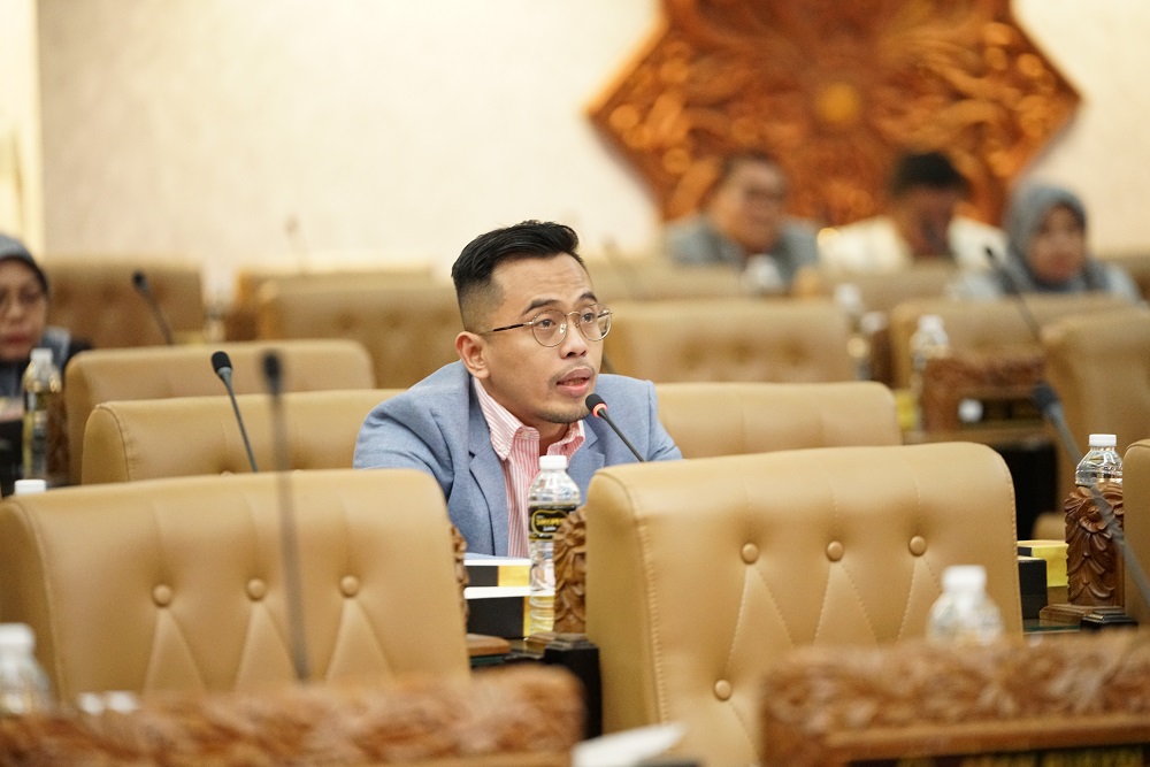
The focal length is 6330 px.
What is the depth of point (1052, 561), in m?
8.312
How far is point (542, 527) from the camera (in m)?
7.418
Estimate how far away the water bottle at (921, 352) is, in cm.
1165.0
